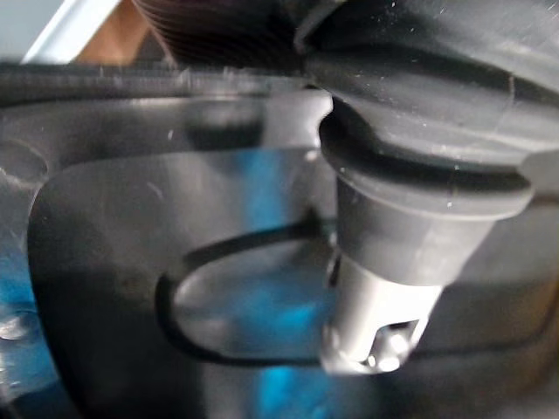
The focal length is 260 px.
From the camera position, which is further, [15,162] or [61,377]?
[61,377]

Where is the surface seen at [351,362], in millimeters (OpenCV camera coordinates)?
(24, 55, 100)

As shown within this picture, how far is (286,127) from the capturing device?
0.093m

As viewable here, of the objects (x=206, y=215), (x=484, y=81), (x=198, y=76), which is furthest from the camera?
(x=206, y=215)

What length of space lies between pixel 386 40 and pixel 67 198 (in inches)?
4.22

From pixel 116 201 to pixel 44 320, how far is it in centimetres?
5.8

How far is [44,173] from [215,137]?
0.057 m

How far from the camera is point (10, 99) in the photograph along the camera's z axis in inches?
2.89

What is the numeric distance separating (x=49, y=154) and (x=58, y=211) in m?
0.020

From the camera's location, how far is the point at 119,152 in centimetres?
8.9

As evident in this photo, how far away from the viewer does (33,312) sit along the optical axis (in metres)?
0.101

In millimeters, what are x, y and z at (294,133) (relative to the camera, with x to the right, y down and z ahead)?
(3, -30, 95)

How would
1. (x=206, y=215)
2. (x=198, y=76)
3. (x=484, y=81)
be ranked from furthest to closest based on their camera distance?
(x=206, y=215) > (x=198, y=76) > (x=484, y=81)

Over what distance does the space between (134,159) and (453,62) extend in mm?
95

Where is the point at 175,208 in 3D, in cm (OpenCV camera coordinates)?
(-4.3, -0.4, 10.1)

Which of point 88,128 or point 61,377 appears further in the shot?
point 61,377

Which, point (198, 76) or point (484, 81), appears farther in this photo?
point (198, 76)

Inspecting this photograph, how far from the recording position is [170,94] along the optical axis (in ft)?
0.268

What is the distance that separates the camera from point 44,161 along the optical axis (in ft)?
0.278

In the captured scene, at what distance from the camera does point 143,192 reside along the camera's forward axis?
0.096 metres

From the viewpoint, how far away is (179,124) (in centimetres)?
8.8

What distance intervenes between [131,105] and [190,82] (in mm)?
21

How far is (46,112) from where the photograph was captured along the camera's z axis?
0.079m
